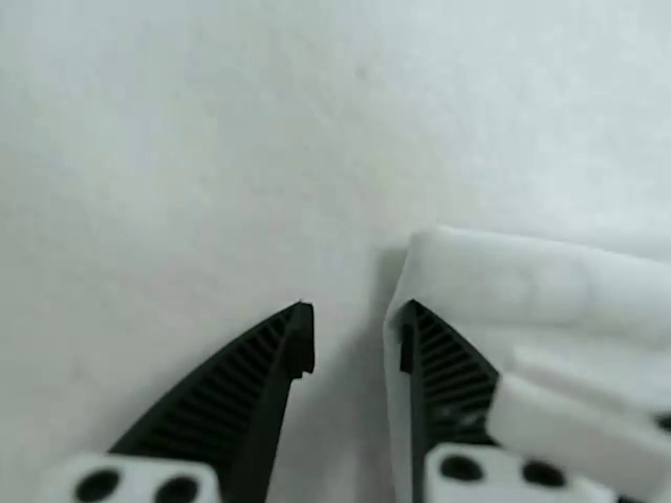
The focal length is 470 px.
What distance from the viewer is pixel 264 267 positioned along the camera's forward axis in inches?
5.21

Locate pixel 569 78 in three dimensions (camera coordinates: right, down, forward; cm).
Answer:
(7.3, -5.4, 14.8)

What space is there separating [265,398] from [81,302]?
0.204ft

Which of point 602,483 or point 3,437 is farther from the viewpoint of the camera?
point 3,437

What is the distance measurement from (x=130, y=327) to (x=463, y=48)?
124 mm

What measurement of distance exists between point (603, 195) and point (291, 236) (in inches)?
3.88

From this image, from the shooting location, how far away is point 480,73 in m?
0.143

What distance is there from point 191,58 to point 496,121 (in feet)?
0.296

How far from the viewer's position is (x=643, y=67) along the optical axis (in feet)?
0.500

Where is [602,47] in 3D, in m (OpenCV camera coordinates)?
(0.084, -0.064, 0.150)

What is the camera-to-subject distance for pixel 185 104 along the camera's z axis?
5.10 inches

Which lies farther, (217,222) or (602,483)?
(217,222)

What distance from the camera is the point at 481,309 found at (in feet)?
0.453

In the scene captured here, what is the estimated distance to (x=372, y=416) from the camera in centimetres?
13.7

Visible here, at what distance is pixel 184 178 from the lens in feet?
0.424

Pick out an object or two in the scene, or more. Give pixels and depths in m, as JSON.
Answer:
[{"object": "white shirt", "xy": [524, 277], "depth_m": 0.139}]

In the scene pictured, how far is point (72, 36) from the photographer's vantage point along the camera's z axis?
0.125 m

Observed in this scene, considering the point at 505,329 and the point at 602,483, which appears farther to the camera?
the point at 505,329
